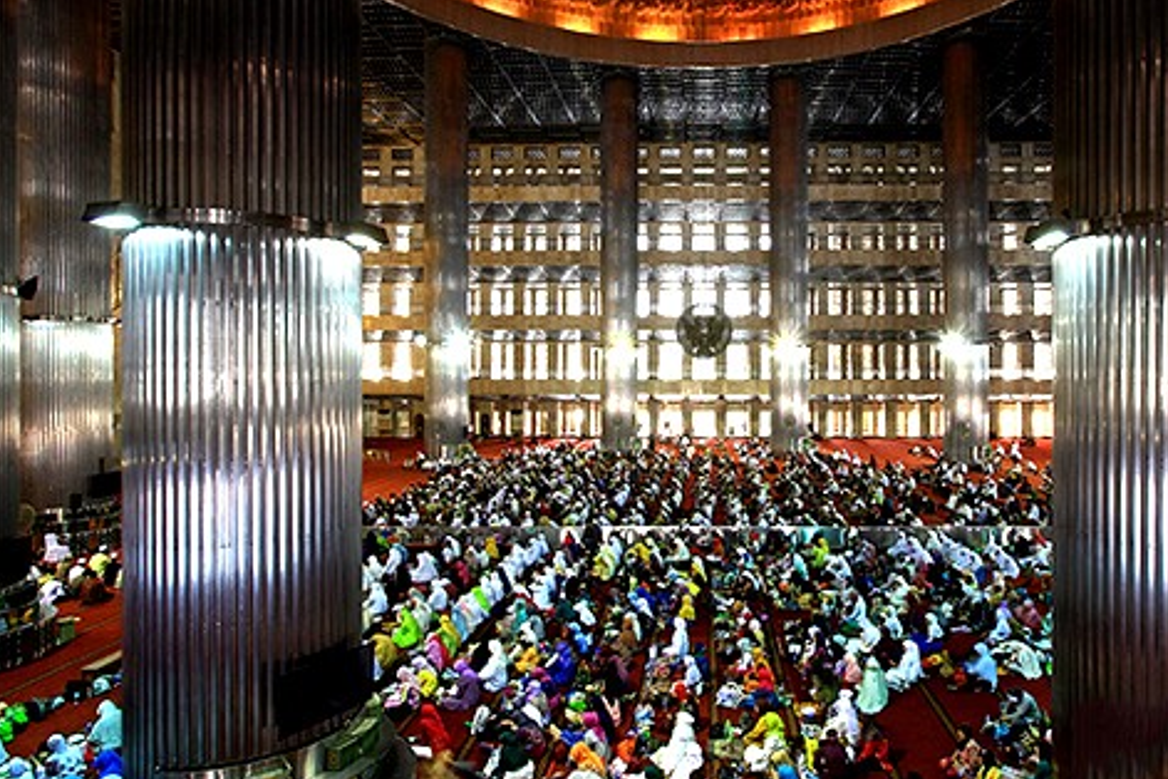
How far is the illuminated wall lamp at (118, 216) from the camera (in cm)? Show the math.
Edges: (84, 208), (145, 223)
True size ≈ 37.3 cm
Apparent size = sqrt((145 - 84)^2 + (223 - 208)^2) = 63 px
Focal length ≈ 850 px
Distance from the camera = focal length * true size / apparent size = 850 * 37.3 / 63 = 503.3 cm
